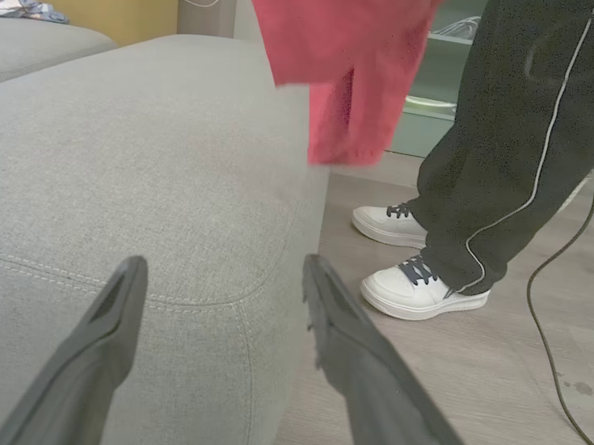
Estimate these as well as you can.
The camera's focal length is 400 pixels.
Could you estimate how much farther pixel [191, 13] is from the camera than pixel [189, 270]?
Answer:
around 107.3cm
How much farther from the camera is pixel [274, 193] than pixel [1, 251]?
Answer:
around 13.3cm
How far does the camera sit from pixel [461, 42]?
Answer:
around 146.6cm
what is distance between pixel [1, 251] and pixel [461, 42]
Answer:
around 157.6cm
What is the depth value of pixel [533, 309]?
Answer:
around 92.6cm
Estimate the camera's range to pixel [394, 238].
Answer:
around 102.7cm
